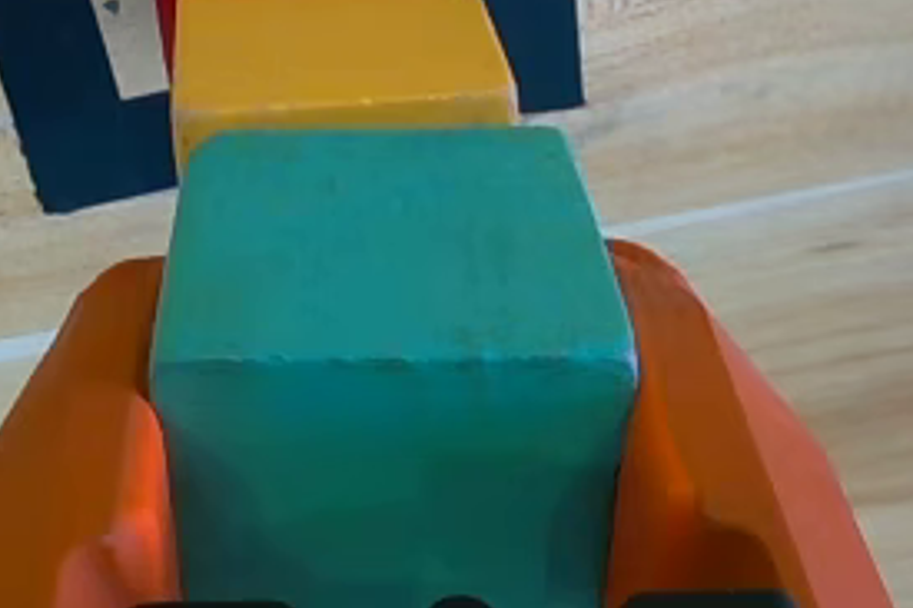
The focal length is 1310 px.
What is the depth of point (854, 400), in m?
0.280
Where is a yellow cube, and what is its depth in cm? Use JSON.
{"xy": [343, 48], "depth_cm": 15.7}
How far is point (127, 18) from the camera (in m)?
0.225
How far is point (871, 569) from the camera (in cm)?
9.5
